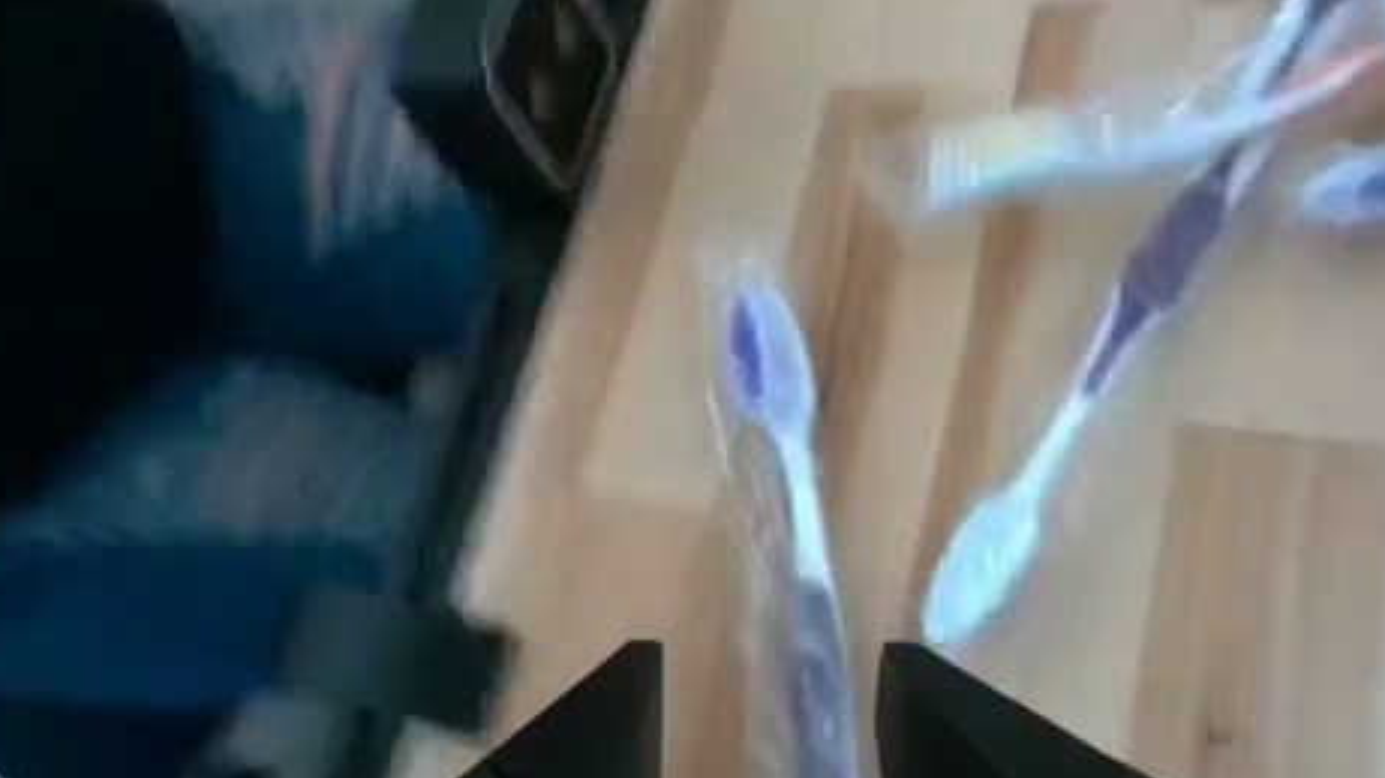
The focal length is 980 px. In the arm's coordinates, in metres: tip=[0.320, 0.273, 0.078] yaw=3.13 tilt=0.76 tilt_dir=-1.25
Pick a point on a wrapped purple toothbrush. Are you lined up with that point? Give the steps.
Wrapped purple toothbrush: pixel (791, 668)
Going straight down, the gripper lands at: (868, 758)
Error right in the image ≈ -0.013 m
Error up in the image ≈ 0.018 m
Image right, in the arm's axes = (cos(yaw), sin(yaw)) = (cos(3.13), sin(3.13)) = (-1.000, 0.012)
Image up, in the arm's axes = (-sin(yaw), cos(yaw)) = (-0.012, -1.000)
Move = error right × image right + error up × image up = -0.013 × (-1.000, 0.012) + 0.018 × (-0.012, -1.000) = (0.013, -0.018) m
New position = tip + move = (0.320, 0.273) + (0.013, -0.018) = (0.333, 0.255) m
Length of the move = √(0.013² + (-0.018)²) = 0.022 m
Lined up (within 0.02 m)? 0.022 ≥ 0.02, so no
